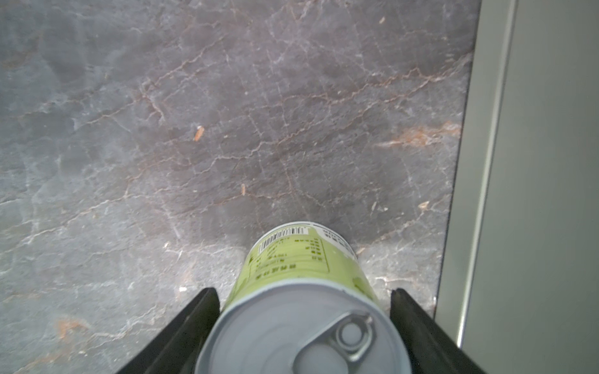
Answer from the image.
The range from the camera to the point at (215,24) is 116 millimetres.
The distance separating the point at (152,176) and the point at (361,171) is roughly 123 millimetres.
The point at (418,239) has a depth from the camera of 135 millimetres.
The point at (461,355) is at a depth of 62 millimetres.
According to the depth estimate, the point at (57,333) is 139 millimetres from the camera.
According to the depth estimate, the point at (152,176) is 127 millimetres from the camera.
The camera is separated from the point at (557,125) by 83 millimetres.
